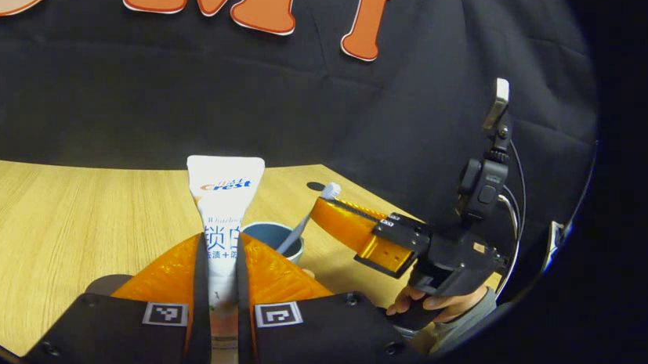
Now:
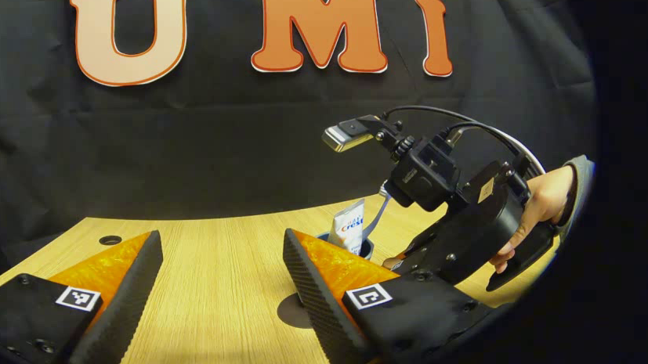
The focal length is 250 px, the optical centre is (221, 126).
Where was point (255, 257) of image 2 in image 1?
[92, 219]
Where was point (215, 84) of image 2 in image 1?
[77, 19]
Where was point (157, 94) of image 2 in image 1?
[23, 26]
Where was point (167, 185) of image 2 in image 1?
[21, 127]
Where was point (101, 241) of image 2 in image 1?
out of view
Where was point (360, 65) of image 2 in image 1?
[257, 21]
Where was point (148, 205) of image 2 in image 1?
[6, 148]
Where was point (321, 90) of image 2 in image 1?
[204, 41]
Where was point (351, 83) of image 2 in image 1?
[244, 41]
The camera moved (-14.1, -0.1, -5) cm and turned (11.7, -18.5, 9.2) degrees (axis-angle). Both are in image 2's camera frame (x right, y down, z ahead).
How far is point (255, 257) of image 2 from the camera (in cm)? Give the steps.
In image 1: (92, 219)
Lens distortion: too large to triangulate
Estimated depth: about 44.6 cm
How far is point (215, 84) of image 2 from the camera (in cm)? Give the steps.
In image 1: (77, 19)
Lens distortion: too large to triangulate
Estimated depth: about 52.5 cm
